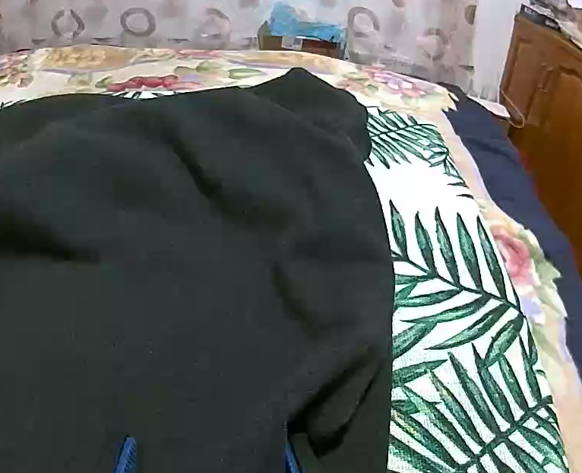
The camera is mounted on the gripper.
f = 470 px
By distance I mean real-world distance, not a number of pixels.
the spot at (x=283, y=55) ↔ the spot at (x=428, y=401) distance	1350 millimeters
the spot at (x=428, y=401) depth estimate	151 millimeters
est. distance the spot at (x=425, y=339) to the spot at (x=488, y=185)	819 millimeters
